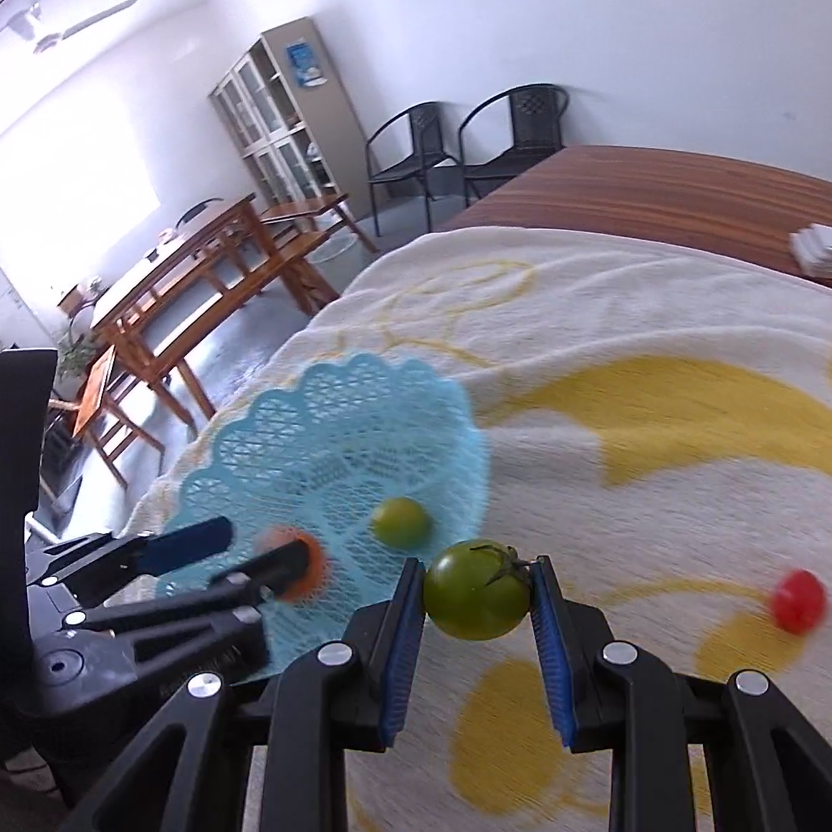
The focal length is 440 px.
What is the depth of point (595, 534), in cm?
21.4
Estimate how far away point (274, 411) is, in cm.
28.2
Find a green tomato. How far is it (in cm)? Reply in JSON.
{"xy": [477, 589], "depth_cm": 10.6}
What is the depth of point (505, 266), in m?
0.393
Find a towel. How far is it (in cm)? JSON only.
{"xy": [698, 428], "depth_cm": 23.1}
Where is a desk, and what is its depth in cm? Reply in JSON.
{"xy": [661, 178], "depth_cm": 46.5}
